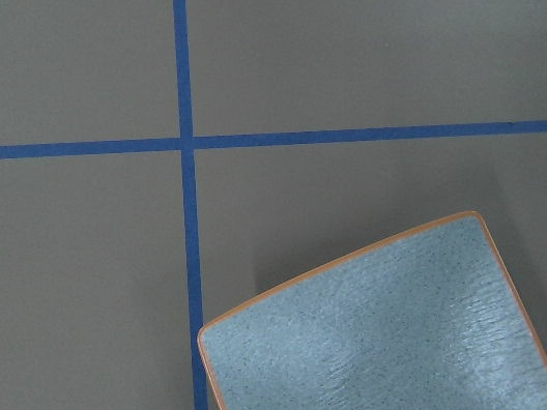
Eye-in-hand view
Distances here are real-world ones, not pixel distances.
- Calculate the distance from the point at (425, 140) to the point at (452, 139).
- 2.3 cm
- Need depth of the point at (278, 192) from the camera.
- 38.2 cm
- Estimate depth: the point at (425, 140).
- 39.7 cm
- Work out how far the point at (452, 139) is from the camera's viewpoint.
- 40.0 cm
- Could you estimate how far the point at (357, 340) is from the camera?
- 32.2 cm
